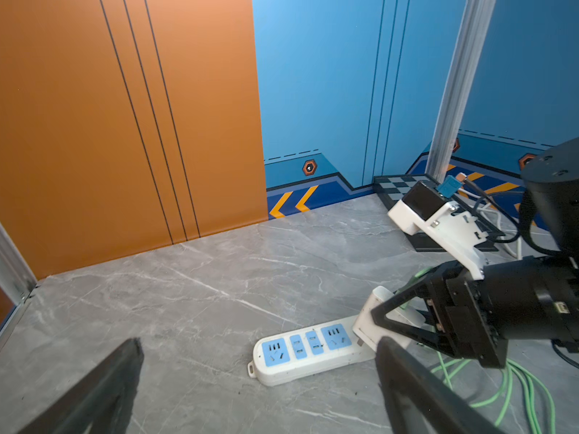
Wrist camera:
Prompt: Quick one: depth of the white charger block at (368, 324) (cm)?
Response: 30.1 centimeters

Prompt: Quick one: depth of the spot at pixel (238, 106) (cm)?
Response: 54.4 centimeters

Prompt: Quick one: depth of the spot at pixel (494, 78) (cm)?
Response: 69.8 centimeters

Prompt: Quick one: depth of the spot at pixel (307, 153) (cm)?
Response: 67.7 centimeters

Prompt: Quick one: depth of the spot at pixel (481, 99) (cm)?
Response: 73.5 centimeters

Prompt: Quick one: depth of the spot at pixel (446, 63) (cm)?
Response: 73.6 centimeters

